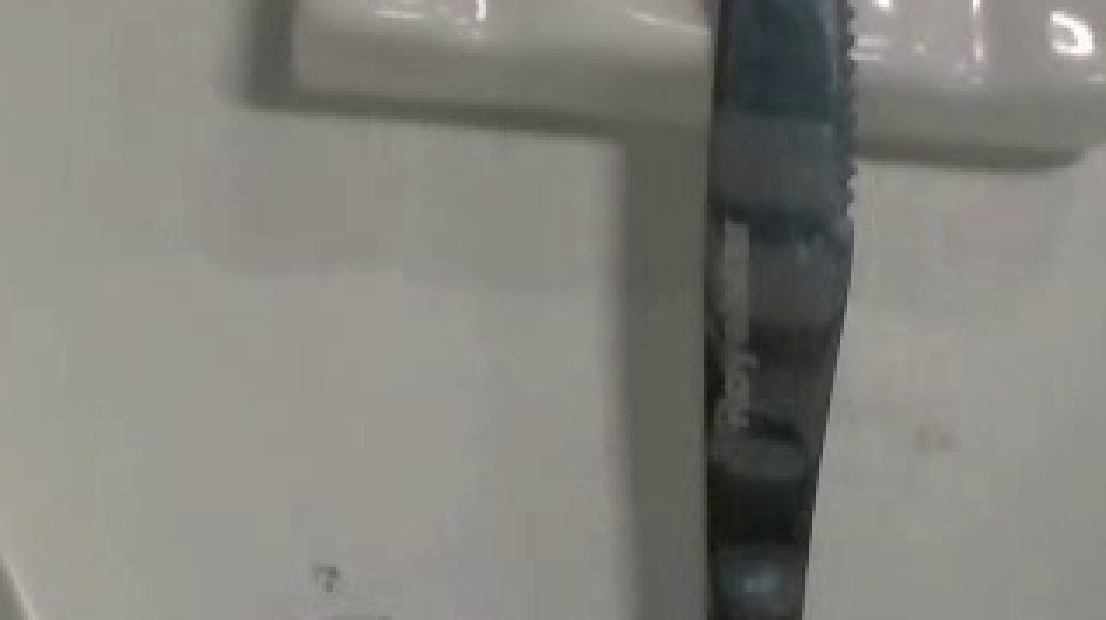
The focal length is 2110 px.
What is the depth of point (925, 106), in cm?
25.4
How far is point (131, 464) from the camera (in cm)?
24.7
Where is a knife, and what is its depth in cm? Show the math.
Pixel: (782, 131)
Endpoints: (703, 322), (840, 326)
Apparent span = √((840 − 703)² + (326 − 322)²) = 137 px
True span ≈ 1.6 cm
Distance = focal length × true span / apparent span = 2110 × 1.6 / 137 = 24.6 cm
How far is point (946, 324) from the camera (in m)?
0.264
